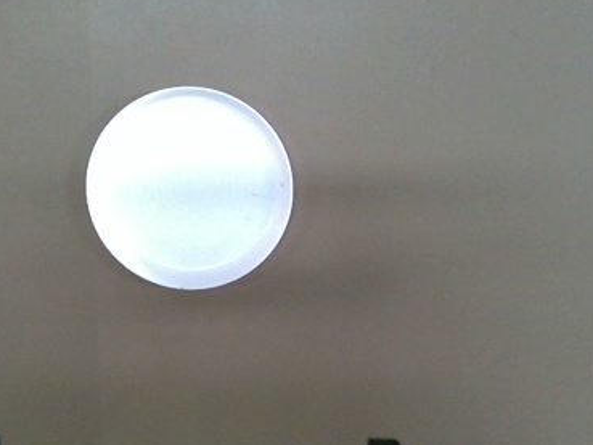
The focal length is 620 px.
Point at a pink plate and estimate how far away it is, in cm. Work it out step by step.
Position in the image: (188, 187)
Opposite edges: (85, 188), (293, 188)
Size in the image = 293 − 85 = 208 px
Physical size ≈ 18.6 cm
Depth = focal length × physical size ÷ size in the image = 620 × 18.6 ÷ 208 = 55.4 cm
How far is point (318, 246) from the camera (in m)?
0.587
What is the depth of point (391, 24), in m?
0.537
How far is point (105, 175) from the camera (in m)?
0.563
